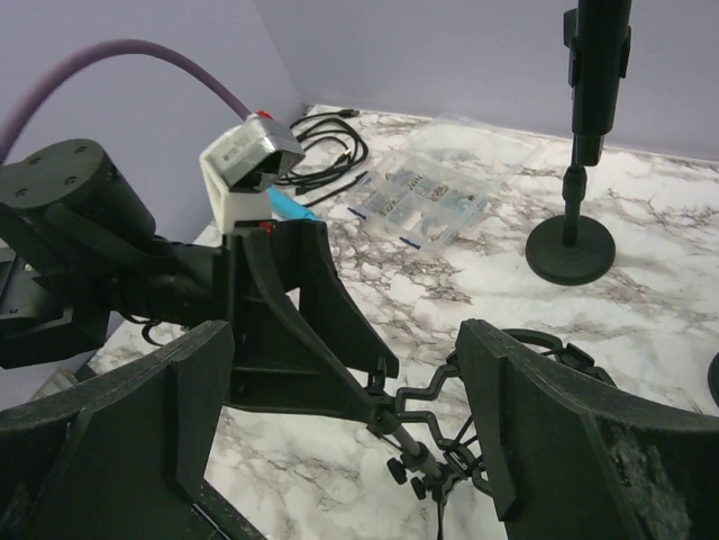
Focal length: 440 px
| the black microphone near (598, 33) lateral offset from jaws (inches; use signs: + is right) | +6.9 |
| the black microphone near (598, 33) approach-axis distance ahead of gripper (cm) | 24.6 |
